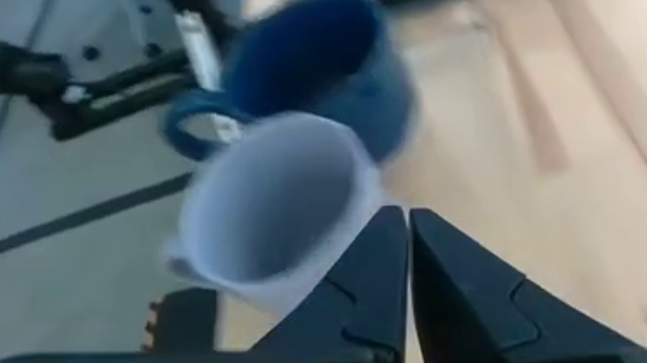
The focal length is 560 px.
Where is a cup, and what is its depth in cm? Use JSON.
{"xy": [286, 194], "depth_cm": 27.0}
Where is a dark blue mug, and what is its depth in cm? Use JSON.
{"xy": [312, 61], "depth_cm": 36.1}
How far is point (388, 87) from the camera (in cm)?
31.3
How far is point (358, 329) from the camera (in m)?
0.062
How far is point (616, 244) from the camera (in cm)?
43.2
